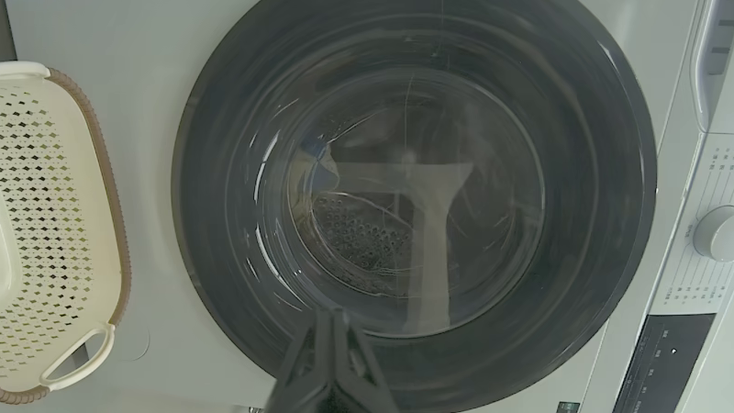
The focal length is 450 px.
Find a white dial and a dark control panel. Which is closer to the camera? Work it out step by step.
White dial: pixel (725, 233), depth ≈ 39.1 cm
Dark control panel: pixel (661, 367), depth ≈ 46.4 cm
Comparison: 39.1 < 46.4
Answer: white dial
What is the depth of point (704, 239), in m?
0.399
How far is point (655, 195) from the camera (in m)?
0.396
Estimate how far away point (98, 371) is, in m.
0.626
